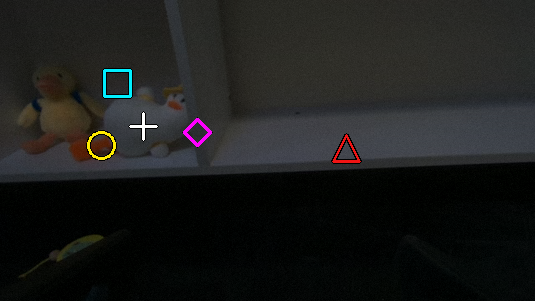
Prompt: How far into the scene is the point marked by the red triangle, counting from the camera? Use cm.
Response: 32.9 cm.

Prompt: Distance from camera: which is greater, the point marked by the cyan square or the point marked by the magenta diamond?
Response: The point marked by the cyan square.

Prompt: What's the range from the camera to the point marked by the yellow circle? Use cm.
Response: 35.9 cm.

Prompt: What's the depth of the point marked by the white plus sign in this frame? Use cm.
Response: 32.6 cm.

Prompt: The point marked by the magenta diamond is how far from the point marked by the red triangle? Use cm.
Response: 17.5 cm.

